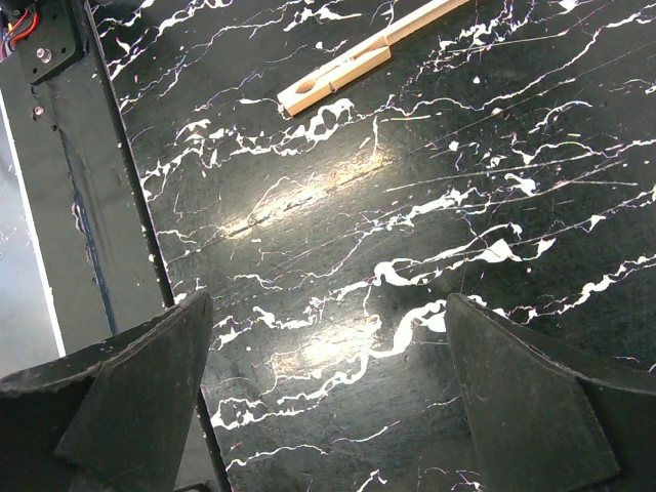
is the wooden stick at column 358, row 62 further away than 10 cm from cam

yep

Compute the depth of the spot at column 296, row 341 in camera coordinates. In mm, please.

308 mm

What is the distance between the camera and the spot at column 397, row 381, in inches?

11.2 in

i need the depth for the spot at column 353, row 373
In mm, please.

293 mm

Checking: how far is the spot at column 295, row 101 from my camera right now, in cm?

30.6 cm

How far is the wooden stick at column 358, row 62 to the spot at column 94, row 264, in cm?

29.3 cm

